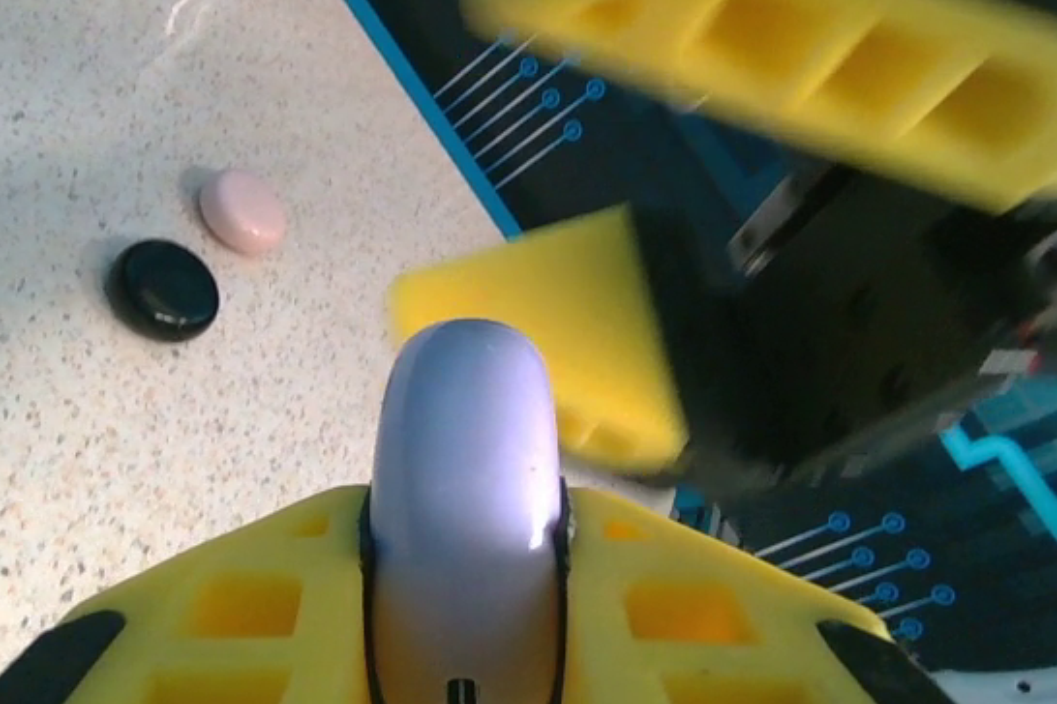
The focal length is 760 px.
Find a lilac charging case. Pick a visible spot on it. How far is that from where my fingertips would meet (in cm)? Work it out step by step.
Where the fingertips would meet: at (467, 534), depth ~ 9.3 cm
Lilac charging case: at (465, 492), depth ~ 7.2 cm
Forward = object depth - fingertip depth = 7.2 - 9.3 = -2.1 cm
Right of the fingertips ~ 0.0 cm
Down from the fingertips ~ -1.2 cm
Distance = sqrt(forward**2 + right**2 + down**2) = sqrt((-2.1)**2 + 0.0**2 + (-1.2)**2) = 2.4 cm
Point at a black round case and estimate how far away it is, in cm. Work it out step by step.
Location: (161, 289)
Edge pixels: (123, 251), (204, 332)
Span in the image = sqrt((204 - 123)**2 + (332 - 251)**2) = 115 px
Actual span ~ 4.8 cm
Depth = focal length * actual span / span in the image = 760 * 4.8 / 115 = 31.7 cm
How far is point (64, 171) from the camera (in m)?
0.339
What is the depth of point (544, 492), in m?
0.076
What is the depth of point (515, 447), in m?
0.076
